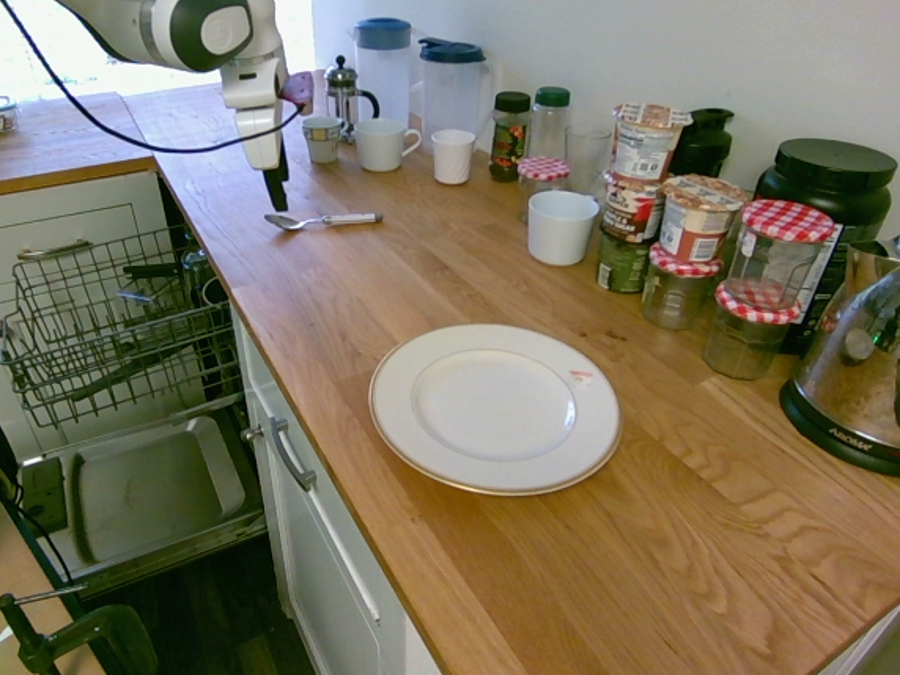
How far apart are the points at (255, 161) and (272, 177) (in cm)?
6.5
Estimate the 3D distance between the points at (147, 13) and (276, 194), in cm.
28.1
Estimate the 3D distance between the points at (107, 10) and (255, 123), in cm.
19.5
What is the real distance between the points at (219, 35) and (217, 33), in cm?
0.3
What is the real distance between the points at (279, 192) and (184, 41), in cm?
25.5
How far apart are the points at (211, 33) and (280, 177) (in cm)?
22.1
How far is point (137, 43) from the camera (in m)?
0.674
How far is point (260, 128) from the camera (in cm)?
74.7
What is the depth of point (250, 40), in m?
0.700
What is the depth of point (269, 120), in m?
0.744
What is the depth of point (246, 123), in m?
0.744
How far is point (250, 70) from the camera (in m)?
0.749
